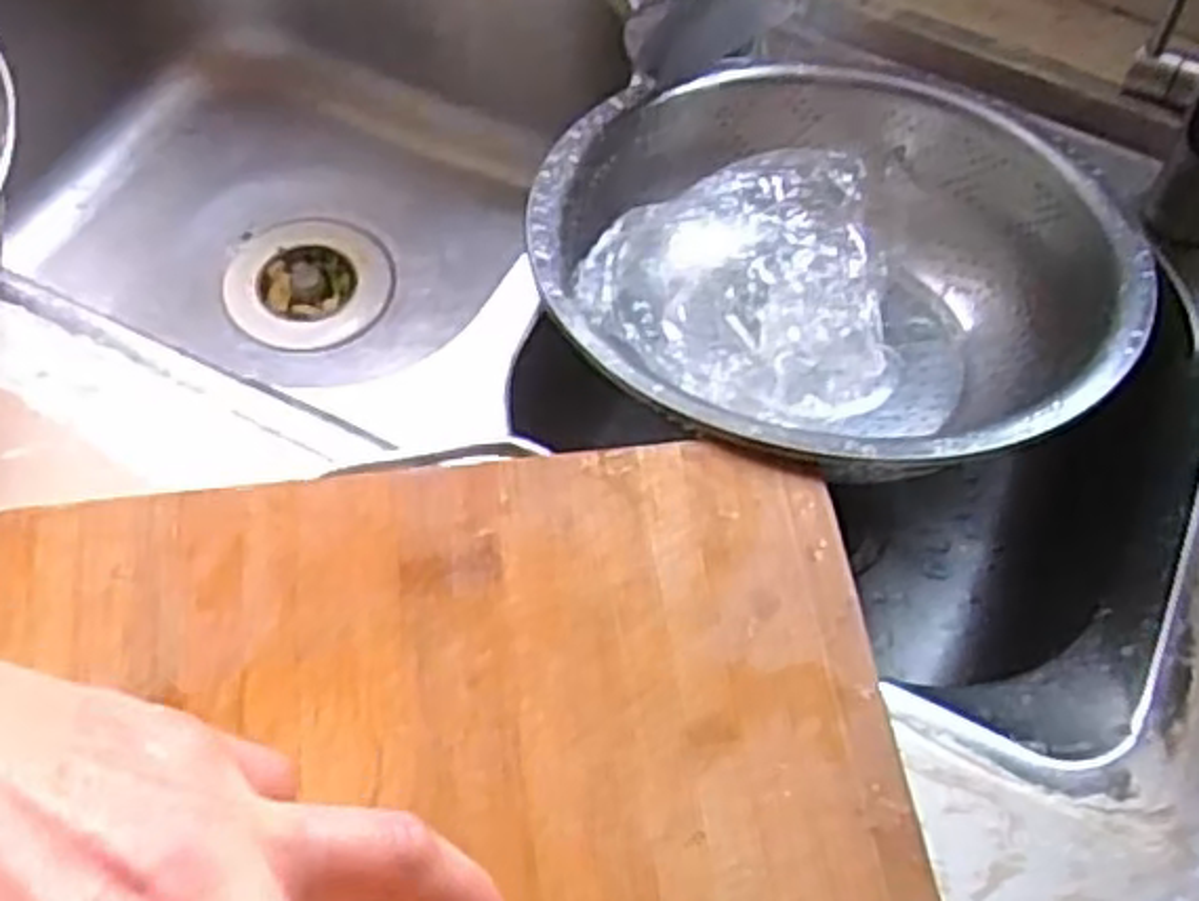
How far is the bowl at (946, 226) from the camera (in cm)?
58.8
